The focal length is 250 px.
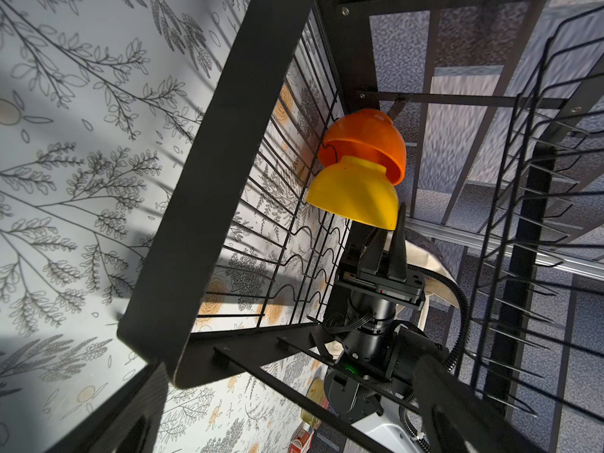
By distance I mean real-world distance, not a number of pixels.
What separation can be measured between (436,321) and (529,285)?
60.3cm

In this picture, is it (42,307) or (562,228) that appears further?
(562,228)

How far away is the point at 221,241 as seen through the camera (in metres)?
0.121

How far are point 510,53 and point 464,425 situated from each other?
1.267 ft

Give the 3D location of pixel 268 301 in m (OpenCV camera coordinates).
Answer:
(-0.044, 0.090, 0.328)

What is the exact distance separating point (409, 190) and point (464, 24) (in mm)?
440

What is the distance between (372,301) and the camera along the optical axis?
30.9 centimetres

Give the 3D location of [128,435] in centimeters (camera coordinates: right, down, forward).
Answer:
(-5.6, 6.2, 7.8)

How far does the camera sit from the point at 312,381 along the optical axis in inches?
24.79

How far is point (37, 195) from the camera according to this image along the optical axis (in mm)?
108

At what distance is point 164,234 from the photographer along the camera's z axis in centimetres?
13.8

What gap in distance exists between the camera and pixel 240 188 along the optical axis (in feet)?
0.411

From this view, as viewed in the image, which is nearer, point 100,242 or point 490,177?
point 100,242

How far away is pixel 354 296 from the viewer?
327 millimetres

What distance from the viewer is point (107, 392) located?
0.523 feet

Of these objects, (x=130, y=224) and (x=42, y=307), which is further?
(x=130, y=224)

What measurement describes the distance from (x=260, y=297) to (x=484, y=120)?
41.9cm

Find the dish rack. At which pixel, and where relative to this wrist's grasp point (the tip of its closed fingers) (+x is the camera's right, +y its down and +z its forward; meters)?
(197, 196), offset (-0.052, -0.065, 0.040)
